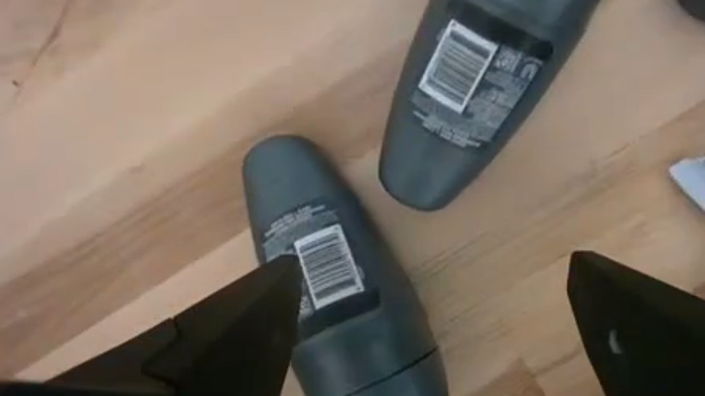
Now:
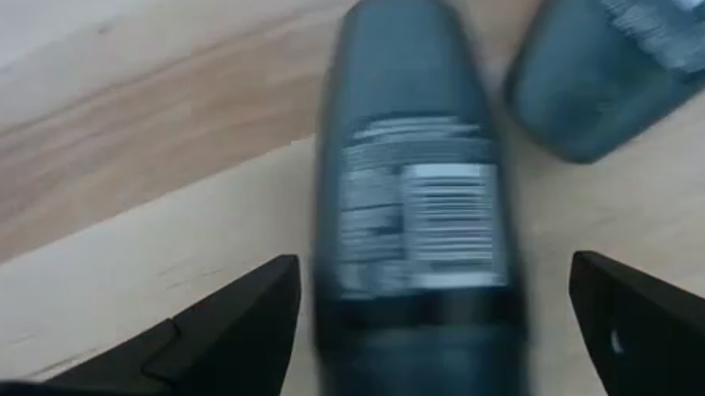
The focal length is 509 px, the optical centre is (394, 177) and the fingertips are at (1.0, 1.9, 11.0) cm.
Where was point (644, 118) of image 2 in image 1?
[459, 176]
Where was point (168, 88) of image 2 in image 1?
[180, 199]
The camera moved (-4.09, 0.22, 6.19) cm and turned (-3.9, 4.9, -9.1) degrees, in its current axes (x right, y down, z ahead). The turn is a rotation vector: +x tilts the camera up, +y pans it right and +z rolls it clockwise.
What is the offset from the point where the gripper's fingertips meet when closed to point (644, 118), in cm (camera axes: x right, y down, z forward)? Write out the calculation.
Same point in image 1: (459, 176)
Lens distortion: small
Corrected for the turn = (459, 176) rotated by (3.9, -4.9, 9.1) degrees = (417, 148)
Shift in x = 417 - 644 = -227 px
Pixels from centre = 417 - 394 = 23 px
Depth = (focal length * move right - pixels from centre * move ahead) / shift = (509 * (-4.09) - 23 * 6.19) / (-227) = (-2081.81 - 142.37) / (-227) = -2224.18 / (-227) = 9.8 cm
Right of the camera = (x - centre x) * depth / focal length = (644 - 394) * 9.8 / 509 = 4.8 cm
Down from the camera = (y - centre y) * depth / focal length = (118 - 177) * 9.8 / 509 = -1.1 cm
Offset = (right, down, depth) - fingertips = (4.8, -1.1, 9.8) - (1.0, 1.9, 11.0) = (3.8, -3.0, -1.2) cm
Is that point where the fingertips would close? no
